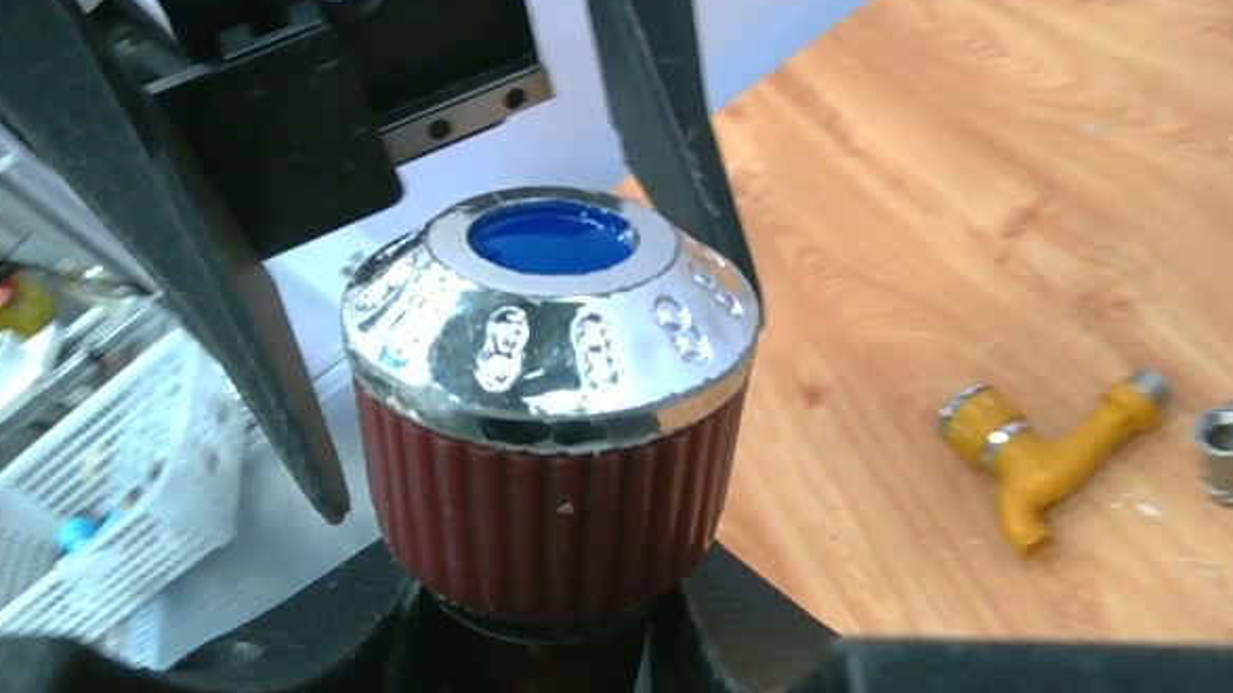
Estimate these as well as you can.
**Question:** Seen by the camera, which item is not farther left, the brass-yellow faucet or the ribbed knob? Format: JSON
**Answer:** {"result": "the brass-yellow faucet"}

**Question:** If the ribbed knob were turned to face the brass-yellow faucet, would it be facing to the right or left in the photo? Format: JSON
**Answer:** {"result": "right"}

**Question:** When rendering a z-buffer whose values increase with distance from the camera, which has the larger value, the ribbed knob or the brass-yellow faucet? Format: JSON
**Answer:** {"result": "the brass-yellow faucet"}

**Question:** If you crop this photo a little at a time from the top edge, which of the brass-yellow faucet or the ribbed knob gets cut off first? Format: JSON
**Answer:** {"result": "the ribbed knob"}

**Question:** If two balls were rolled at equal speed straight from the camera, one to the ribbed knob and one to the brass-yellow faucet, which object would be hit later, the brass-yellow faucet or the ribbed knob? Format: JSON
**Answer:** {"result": "the brass-yellow faucet"}

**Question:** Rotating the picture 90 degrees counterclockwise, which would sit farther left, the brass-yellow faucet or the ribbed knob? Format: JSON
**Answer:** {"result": "the ribbed knob"}

